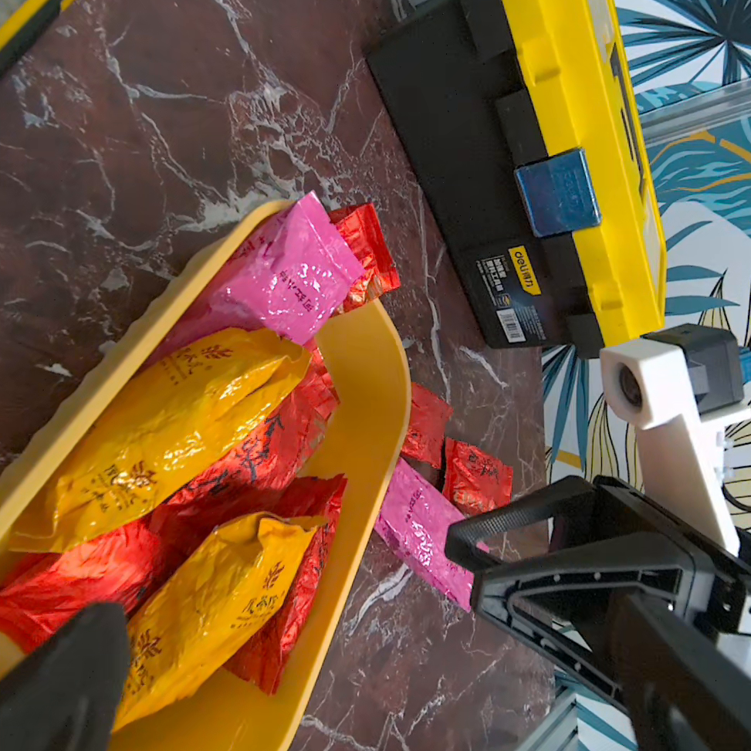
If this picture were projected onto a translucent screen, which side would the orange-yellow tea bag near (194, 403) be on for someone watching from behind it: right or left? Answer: Right.
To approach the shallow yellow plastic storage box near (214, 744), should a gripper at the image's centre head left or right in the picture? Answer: Left.
